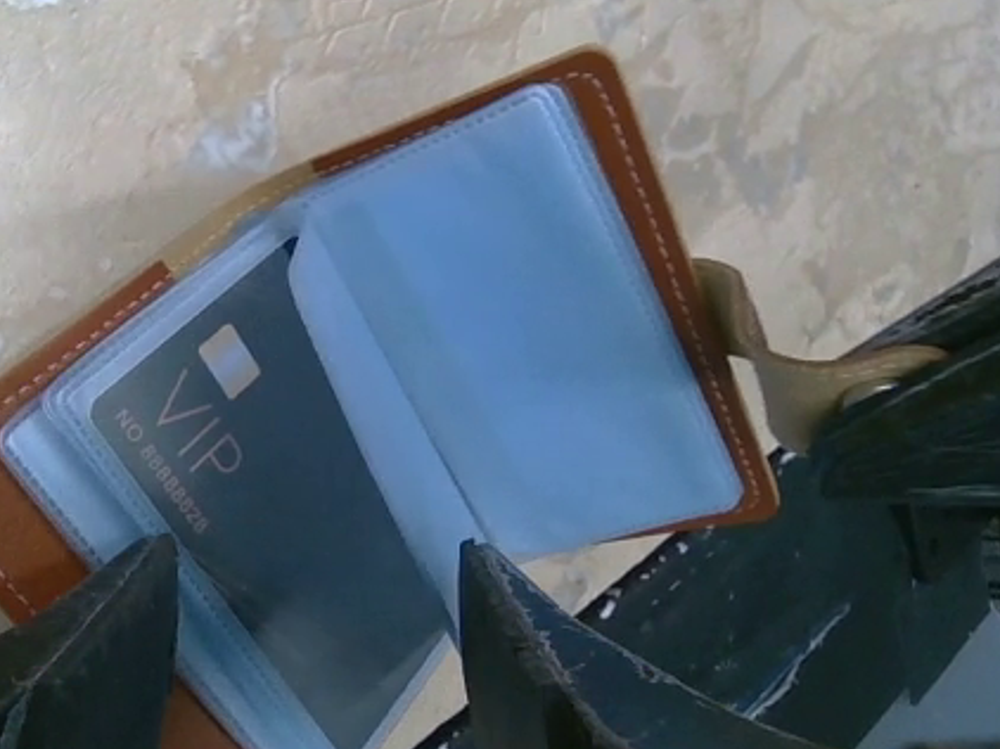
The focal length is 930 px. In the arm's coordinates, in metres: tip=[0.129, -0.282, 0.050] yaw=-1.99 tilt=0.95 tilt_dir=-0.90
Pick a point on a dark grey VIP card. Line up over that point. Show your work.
Dark grey VIP card: pixel (226, 425)
Spot straight below the gripper: (267, 544)
Error right in the image ≈ -0.008 m
Error up in the image ≈ 0.022 m
Image right, in the arm's axes = (cos(yaw), sin(yaw)) = (cos(-1.99), sin(-1.99)) = (-0.407, -0.913)
Image up, in the arm's axes = (-sin(yaw), cos(yaw)) = (0.913, -0.407)
Move = error right × image right + error up × image up = -0.008 × (-0.407, -0.913) + 0.022 × (0.913, -0.407) = (0.023, -0.002) m
Target = tip + move = (0.129, -0.282) + (0.023, -0.002) = (0.152, -0.284) m
Length of the move = √(0.023² + (-0.002)²) = 0.023 m
Already lined up (within 0.02 m)? 0.023 ≥ 0.02, so no
